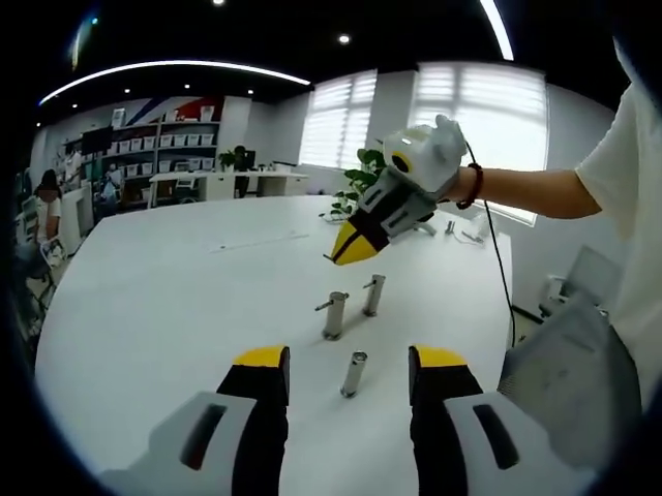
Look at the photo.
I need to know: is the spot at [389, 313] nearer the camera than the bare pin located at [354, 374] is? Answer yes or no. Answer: no
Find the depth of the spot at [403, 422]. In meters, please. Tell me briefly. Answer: The camera is separated from the spot at [403, 422] by 0.163 m.
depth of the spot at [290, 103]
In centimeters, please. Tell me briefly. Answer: The spot at [290, 103] sits 414.3 cm from the camera.
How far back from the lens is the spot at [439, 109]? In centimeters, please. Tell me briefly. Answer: The depth of the spot at [439, 109] is 207.7 cm.
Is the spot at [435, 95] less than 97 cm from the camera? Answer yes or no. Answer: no
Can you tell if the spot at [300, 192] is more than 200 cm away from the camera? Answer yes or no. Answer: yes
